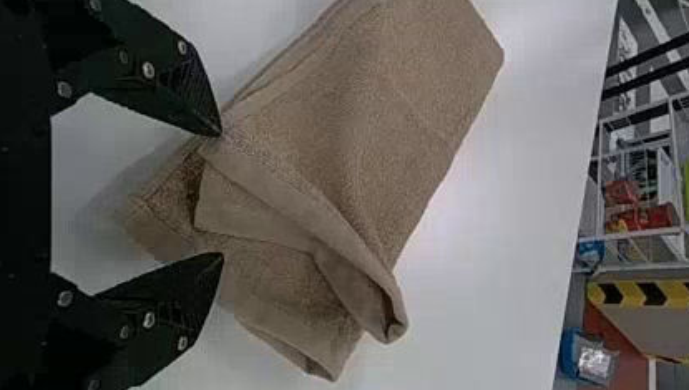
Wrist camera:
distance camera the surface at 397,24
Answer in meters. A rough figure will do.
~0.34 meters

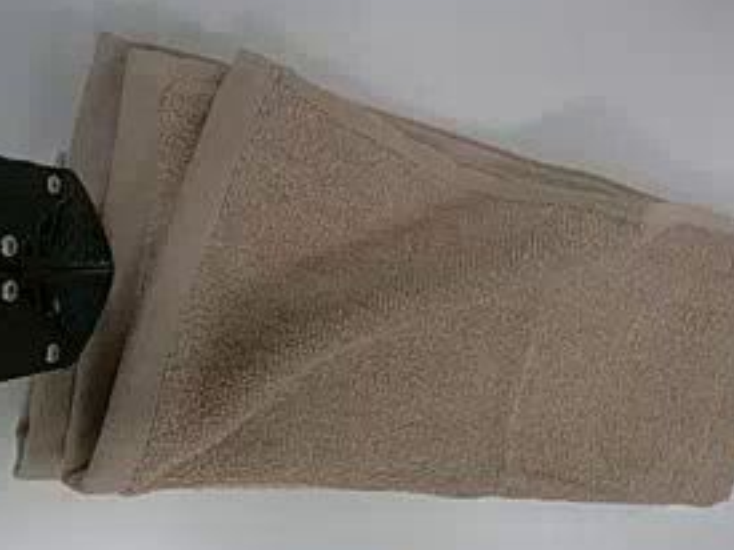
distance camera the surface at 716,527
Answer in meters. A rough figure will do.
~0.45 meters

